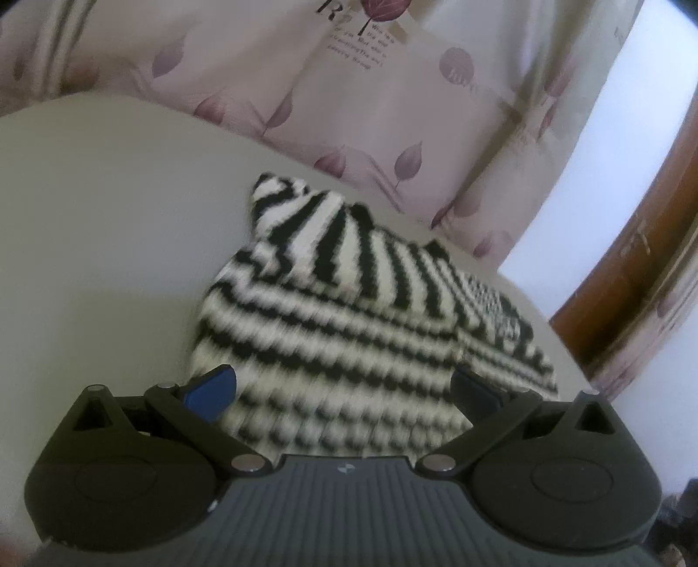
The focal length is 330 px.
- Which would the camera see as farther away: the spot at (x=420, y=414) or the spot at (x=103, y=414)?
- I'd go with the spot at (x=420, y=414).
- Which would the camera see as farther away: the spot at (x=200, y=307) or the spot at (x=519, y=80)?
- I'd go with the spot at (x=519, y=80).
- Which would the camera see as farther away: the spot at (x=170, y=165) or the spot at (x=501, y=211)?
- I'd go with the spot at (x=501, y=211).
